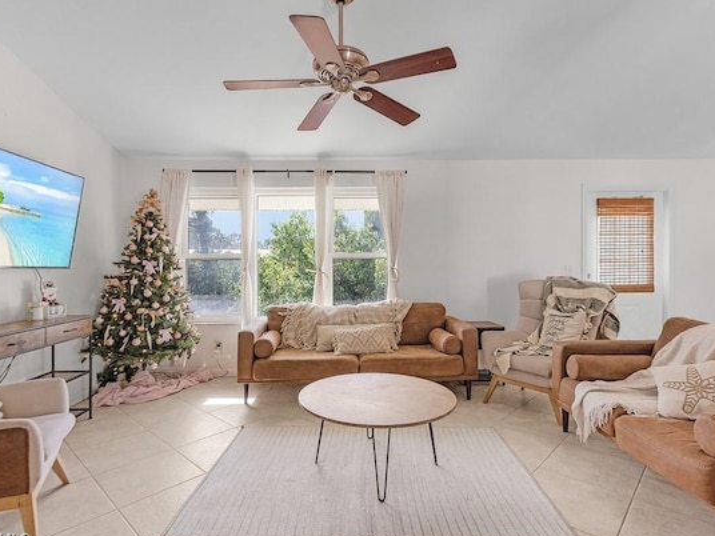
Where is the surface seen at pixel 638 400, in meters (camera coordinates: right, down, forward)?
(1.62, 0.77, 2.03)

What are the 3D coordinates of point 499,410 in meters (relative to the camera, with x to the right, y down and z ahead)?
(1.22, 1.22, 3.05)

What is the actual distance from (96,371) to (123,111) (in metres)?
2.55

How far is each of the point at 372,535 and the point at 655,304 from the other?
4357 millimetres

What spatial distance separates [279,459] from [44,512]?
116 cm

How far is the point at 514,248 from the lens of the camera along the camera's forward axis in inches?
165

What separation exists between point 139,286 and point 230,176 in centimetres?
156

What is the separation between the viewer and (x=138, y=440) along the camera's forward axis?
2588 millimetres

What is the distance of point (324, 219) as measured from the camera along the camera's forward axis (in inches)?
164

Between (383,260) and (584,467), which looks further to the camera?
(383,260)

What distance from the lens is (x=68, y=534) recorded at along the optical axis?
1.67 meters

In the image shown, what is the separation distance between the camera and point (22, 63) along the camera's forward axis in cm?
276

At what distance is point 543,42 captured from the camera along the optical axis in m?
2.53

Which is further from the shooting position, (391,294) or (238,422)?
(391,294)

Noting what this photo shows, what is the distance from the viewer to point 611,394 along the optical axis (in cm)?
216

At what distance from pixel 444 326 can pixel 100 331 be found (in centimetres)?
335

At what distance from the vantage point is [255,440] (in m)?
2.54

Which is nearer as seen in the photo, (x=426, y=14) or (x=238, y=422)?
(x=426, y=14)

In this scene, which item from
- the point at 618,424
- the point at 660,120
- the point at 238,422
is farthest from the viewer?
the point at 660,120

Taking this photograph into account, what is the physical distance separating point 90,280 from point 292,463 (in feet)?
9.48

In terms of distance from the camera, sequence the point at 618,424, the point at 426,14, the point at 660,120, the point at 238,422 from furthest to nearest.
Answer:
1. the point at 660,120
2. the point at 238,422
3. the point at 426,14
4. the point at 618,424

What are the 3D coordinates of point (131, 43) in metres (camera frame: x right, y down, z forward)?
(-1.58, -1.57, 2.58)

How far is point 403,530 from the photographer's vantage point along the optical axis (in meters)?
1.65
